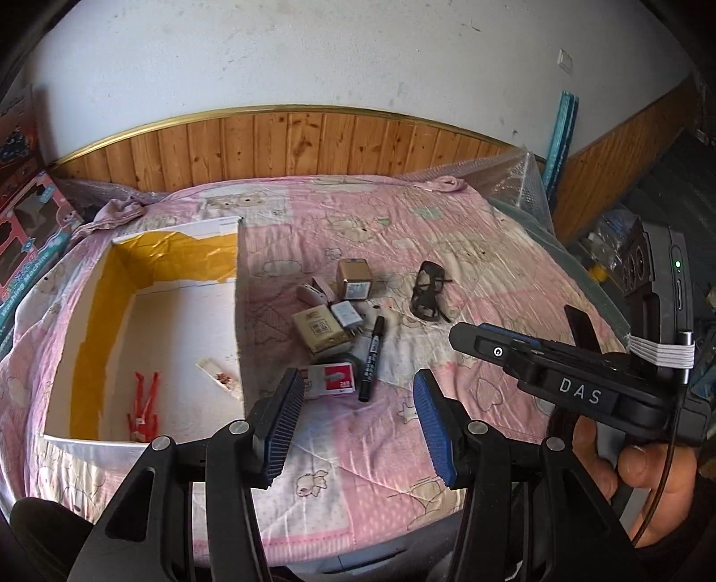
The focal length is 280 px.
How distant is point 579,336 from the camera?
17.60 inches

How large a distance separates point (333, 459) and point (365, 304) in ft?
0.800

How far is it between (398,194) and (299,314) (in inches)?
22.01

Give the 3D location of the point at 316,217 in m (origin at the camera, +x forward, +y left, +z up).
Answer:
(0.604, 0.095, 0.196)

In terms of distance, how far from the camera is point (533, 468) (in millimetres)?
58

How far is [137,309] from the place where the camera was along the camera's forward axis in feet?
1.148

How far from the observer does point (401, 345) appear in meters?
0.388

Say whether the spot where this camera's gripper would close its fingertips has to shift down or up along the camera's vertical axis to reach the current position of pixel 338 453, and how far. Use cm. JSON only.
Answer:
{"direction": "down", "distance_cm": 12.9}

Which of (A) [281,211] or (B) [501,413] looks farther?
(A) [281,211]

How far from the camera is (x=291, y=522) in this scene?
0.672 ft

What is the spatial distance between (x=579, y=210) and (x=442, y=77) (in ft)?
4.014

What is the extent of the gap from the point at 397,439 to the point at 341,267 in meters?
0.264

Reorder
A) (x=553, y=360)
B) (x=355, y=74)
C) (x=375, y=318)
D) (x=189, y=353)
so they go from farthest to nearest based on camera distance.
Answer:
(x=355, y=74) > (x=375, y=318) > (x=189, y=353) > (x=553, y=360)

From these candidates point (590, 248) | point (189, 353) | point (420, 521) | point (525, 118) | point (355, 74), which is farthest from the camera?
point (590, 248)

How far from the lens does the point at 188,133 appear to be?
1.707ft

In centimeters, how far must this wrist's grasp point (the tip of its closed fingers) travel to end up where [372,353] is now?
23.2

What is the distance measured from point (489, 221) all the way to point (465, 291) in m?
0.387

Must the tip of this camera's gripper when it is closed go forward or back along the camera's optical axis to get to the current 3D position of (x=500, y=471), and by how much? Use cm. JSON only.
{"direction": "back", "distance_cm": 7.4}

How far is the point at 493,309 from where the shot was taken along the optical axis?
470 millimetres

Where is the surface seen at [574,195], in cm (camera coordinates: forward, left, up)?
(106.5, -118.8, 59.2)

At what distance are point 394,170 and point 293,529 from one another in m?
0.907

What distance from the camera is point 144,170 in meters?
0.534

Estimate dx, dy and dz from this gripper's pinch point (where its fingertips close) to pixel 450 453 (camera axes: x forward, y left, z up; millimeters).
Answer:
(-61, -28, -9)

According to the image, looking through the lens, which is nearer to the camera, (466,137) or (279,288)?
(279,288)

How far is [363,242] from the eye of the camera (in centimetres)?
56.0

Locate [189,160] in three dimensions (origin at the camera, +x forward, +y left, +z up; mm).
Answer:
(579, 463, 393)

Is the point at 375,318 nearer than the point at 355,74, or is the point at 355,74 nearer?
the point at 375,318
